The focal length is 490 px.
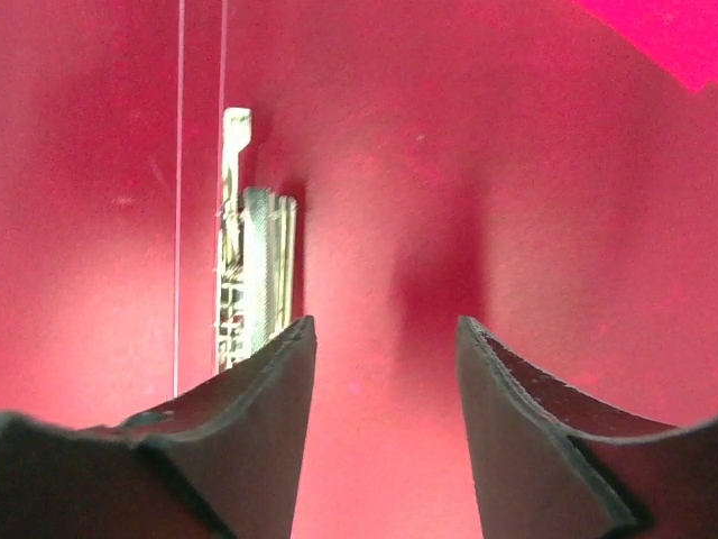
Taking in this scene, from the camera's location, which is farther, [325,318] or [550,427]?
[325,318]

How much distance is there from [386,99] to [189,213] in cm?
10.0

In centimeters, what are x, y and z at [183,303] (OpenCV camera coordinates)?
(-7.9, 1.6, 22.6)

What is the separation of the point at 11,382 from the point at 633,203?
0.976 ft

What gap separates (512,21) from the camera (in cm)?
19.1

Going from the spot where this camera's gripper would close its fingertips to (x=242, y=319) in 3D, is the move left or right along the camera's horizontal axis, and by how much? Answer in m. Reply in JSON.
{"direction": "left", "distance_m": 0.059}

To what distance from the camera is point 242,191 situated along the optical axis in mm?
212

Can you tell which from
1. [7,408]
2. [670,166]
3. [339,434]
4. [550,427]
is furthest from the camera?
[7,408]

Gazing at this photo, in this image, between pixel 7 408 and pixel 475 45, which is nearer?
pixel 475 45

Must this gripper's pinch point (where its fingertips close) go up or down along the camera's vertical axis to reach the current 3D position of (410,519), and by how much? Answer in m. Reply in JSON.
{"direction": "down", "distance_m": 0.099}

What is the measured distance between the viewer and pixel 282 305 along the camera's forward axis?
0.22m

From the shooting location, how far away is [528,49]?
19.1cm

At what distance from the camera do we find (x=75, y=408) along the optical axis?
0.24 meters

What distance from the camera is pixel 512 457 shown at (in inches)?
3.41

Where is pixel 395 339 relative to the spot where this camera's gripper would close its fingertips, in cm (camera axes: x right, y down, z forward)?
(0.8, 1.3, 6.5)

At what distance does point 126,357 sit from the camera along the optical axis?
23.3 cm

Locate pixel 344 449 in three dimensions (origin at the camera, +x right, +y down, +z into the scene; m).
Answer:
(-0.006, 0.083, 0.224)

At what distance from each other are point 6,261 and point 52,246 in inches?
0.98

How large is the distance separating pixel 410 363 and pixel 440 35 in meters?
0.14

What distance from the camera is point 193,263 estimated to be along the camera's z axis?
223mm

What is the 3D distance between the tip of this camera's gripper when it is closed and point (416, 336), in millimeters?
66

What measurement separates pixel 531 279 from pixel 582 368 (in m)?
0.05

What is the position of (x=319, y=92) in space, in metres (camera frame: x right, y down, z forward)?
(-0.016, -0.074, 0.205)

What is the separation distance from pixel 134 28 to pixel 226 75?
45mm

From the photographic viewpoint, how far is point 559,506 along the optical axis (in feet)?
0.21

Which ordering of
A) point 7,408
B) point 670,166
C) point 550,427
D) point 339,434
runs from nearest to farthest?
1. point 550,427
2. point 670,166
3. point 339,434
4. point 7,408

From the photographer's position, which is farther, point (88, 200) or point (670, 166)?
point (88, 200)
